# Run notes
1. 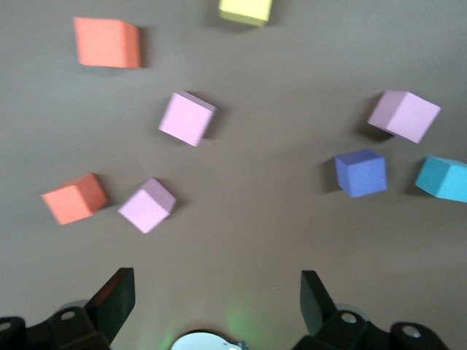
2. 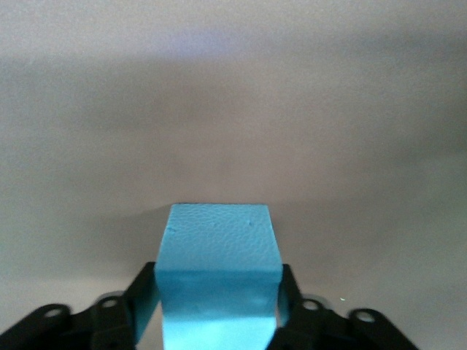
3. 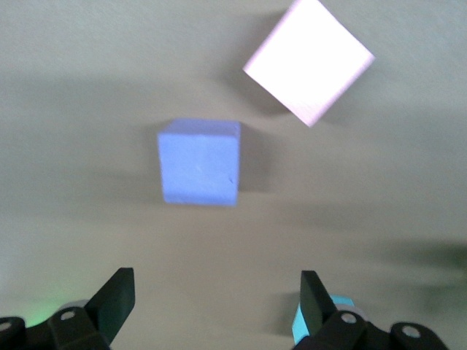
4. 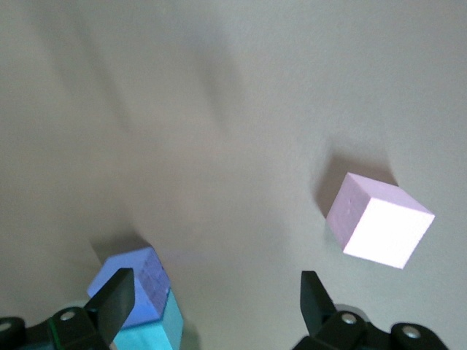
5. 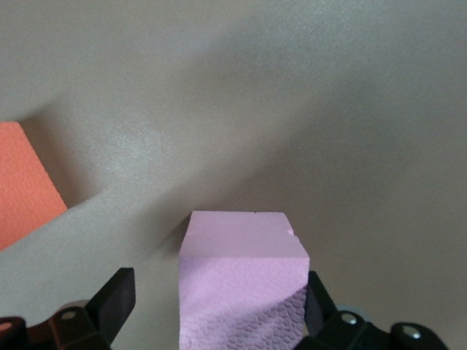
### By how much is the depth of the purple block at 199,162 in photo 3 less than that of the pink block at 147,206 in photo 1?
249 millimeters

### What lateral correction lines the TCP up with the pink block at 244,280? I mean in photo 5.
right: 14 millimeters

